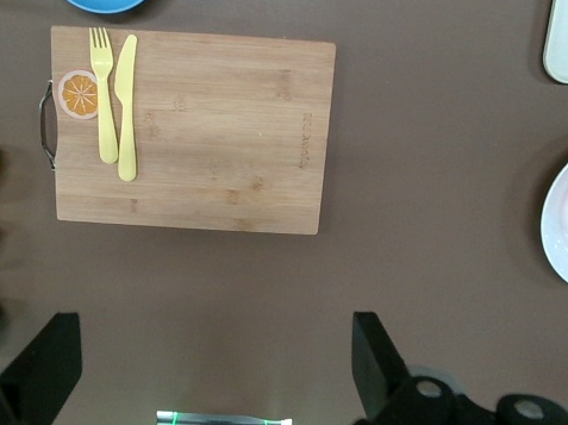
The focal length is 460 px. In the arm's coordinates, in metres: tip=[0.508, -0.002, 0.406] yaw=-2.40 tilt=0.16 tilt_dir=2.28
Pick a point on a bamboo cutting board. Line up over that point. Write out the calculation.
Bamboo cutting board: at (233, 107)
Where the gripper would land: (239, 116)
Error right in the image ≈ -0.008 m
Error up in the image ≈ 0.011 m
Image right, in the arm's axes = (cos(yaw), sin(yaw)) = (cos(-2.40), sin(-2.40)) = (-0.737, -0.675)
Image up, in the arm's axes = (-sin(yaw), cos(yaw)) = (0.675, -0.737)
Move = error right × image right + error up × image up = -0.008 × (-0.737, -0.675) + 0.011 × (0.675, -0.737) = (0.013, -0.003) m
New position = tip + move = (0.508, -0.002) + (0.013, -0.003) = (0.521, -0.005) m
Length of the move = √(0.013² + (-0.003)²) = 0.013 m
Lined up already (within 0.02 m)? 0.013 < 0.02, so yes
